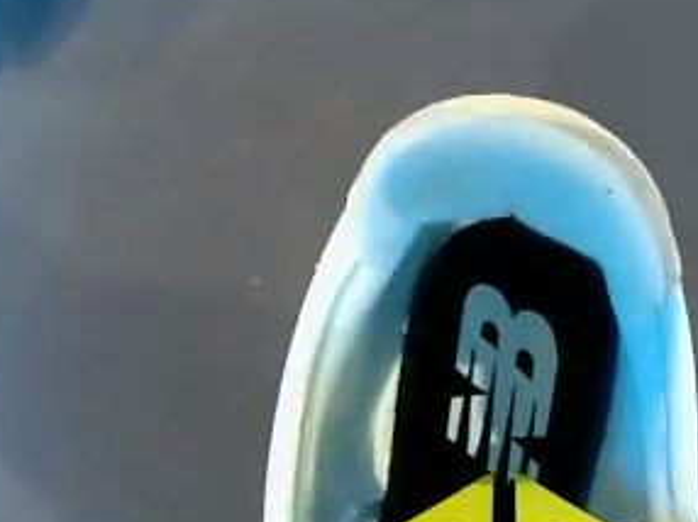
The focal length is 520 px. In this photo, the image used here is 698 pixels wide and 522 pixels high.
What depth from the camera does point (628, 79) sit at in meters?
0.173

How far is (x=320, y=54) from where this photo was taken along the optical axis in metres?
0.209

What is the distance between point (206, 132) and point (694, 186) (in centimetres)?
20.1

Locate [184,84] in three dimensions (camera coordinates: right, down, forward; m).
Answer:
(-0.082, -0.081, 0.226)

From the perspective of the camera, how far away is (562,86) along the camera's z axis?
7.07 inches

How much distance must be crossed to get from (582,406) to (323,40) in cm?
17.8

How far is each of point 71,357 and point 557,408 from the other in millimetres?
213

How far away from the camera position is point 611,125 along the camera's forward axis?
17.2cm

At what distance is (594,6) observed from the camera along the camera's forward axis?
183 millimetres

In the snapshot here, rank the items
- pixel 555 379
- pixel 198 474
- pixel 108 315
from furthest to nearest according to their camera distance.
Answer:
1. pixel 108 315
2. pixel 198 474
3. pixel 555 379

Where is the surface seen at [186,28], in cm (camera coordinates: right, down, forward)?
(-8.9, -11.5, 23.4)

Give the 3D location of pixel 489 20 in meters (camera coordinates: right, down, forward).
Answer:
(0.052, -0.101, 0.193)

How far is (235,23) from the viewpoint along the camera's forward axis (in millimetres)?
225

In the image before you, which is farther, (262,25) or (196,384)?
(262,25)

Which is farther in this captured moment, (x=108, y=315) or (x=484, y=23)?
(x=108, y=315)

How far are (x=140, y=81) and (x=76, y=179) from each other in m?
0.056

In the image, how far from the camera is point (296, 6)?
8.59 inches

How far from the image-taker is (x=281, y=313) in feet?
0.629

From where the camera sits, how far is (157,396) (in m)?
0.201

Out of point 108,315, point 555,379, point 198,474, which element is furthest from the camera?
point 108,315

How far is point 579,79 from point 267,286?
0.476 feet

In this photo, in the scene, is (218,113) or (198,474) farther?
(218,113)

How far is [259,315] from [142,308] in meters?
0.058
